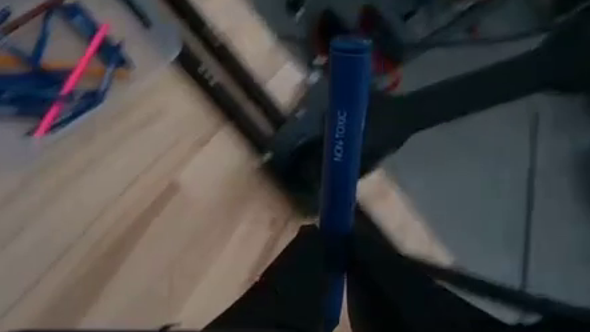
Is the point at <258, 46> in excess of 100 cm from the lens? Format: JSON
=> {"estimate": false}
